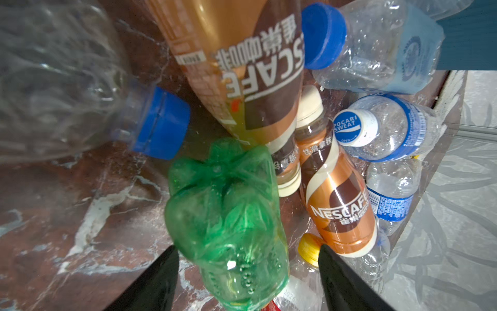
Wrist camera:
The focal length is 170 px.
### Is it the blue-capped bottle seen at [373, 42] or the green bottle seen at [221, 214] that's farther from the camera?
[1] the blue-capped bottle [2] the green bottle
[1] the blue-capped bottle

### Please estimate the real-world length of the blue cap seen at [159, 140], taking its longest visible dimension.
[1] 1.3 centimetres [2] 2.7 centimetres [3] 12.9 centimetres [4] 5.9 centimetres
[2] 2.7 centimetres

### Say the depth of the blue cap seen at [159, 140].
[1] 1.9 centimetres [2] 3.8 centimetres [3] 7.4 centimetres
[3] 7.4 centimetres

